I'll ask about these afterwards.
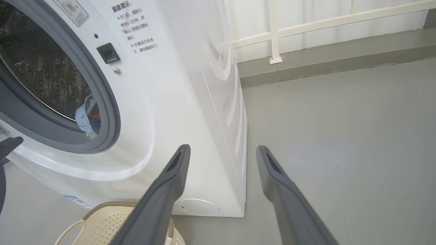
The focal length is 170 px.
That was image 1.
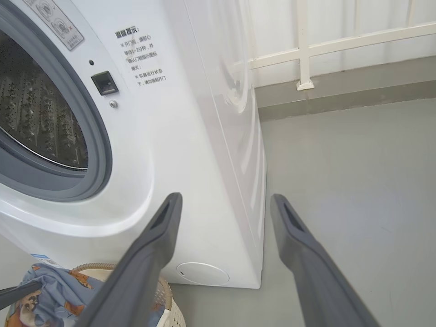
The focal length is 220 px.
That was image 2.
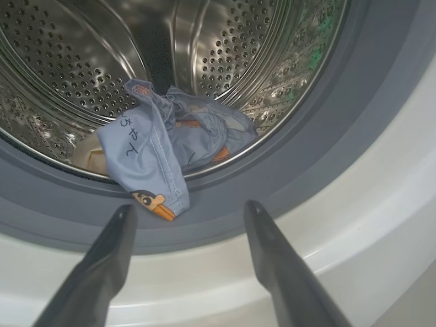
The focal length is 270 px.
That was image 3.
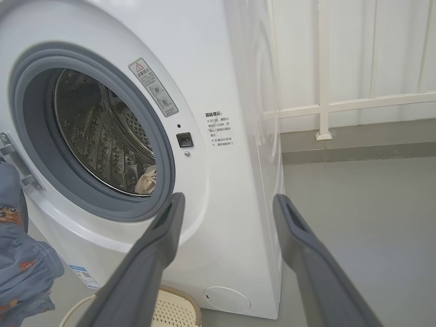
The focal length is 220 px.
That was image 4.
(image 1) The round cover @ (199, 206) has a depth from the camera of 385 millimeters.
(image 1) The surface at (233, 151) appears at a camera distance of 342 millimeters.
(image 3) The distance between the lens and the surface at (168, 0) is 403 millimeters.
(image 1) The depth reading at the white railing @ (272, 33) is 755 millimeters.
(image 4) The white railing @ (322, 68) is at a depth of 798 millimeters.
